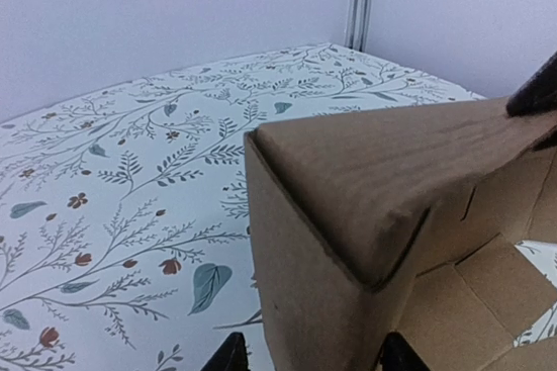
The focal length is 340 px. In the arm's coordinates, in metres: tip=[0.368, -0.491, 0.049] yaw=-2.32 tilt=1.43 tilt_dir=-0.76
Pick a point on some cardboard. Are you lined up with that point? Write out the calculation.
Cardboard: pixel (390, 213)
Going straight down, the gripper lands at: (315, 350)
Error right in the picture: about 0.006 m
Error up in the picture: about -0.012 m (measured parallel to the ground, though from here the point appears above the landing spot)
Picture right, in the arm's axes = (cos(yaw), sin(yaw)) = (cos(-2.32), sin(-2.32)) = (-0.681, -0.732)
Picture up, in the arm's axes = (-sin(yaw), cos(yaw)) = (0.732, -0.681)
Move = error right * picture right + error up * picture up = 0.006 * (-0.681, -0.732) + (-0.012) * (0.732, -0.681) = (-0.013, 0.004) m
Goal = tip + move = (0.368, -0.491) + (-0.013, 0.004) = (0.355, -0.487) m
Length of the move = sqrt((-0.013)^2 + 0.004^2) = 0.014 m
Lined up (within 0.02 m)? 0.014 < 0.02, so yes
